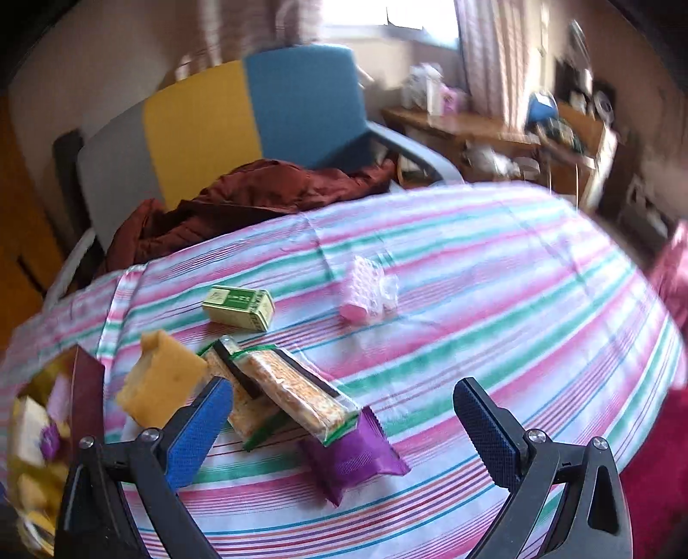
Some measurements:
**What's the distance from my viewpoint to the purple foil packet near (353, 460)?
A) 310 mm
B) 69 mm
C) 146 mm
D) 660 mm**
C

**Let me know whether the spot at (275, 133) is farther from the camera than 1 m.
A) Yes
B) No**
B

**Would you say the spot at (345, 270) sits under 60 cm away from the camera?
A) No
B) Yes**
B

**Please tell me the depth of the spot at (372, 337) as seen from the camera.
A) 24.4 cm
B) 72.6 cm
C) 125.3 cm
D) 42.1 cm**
A

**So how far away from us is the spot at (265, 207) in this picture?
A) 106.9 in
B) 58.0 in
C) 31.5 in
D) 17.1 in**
D

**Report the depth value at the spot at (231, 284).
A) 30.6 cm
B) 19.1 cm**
A

